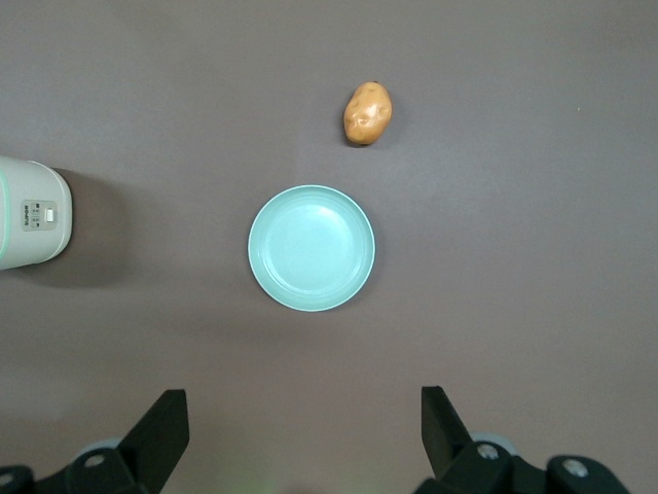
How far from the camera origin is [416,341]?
25.72 inches

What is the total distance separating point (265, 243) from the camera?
24.78 inches

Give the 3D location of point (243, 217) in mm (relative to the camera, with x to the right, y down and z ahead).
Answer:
(-146, -49, 640)

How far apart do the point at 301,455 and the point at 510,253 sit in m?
0.486

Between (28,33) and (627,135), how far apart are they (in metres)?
0.962

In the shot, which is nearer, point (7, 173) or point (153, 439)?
point (153, 439)

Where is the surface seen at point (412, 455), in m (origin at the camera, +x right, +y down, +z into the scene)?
(0.135, 0.353, 0.670)

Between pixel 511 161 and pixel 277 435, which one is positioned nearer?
pixel 511 161

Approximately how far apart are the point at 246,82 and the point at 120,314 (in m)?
0.431

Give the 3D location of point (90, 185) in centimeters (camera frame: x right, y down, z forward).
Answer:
(-39.5, -10.1, 63.9)

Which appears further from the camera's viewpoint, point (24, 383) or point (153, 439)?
point (24, 383)

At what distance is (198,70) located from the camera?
0.623m

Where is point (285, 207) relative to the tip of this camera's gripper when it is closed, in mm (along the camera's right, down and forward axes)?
(-66, -117, 470)

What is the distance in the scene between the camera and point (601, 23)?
610mm

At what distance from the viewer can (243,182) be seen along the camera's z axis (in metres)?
0.636

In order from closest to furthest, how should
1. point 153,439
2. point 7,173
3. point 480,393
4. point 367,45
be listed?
point 153,439 → point 7,173 → point 367,45 → point 480,393

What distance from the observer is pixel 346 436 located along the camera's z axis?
668 millimetres

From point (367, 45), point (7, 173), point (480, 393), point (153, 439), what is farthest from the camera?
point (480, 393)

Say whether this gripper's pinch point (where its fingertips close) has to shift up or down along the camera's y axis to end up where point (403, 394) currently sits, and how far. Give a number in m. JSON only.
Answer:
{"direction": "down", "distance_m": 0.192}

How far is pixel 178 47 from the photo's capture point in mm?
620

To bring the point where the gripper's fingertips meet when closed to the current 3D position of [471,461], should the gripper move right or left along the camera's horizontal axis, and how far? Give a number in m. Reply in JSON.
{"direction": "right", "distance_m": 0.043}

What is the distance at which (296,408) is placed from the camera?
66.5 cm

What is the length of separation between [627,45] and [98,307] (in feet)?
3.106

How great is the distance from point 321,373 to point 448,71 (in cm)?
52.7

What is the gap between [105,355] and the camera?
0.661 m

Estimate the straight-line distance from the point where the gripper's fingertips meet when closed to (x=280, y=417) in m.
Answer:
0.568

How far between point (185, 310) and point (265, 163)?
0.276 m
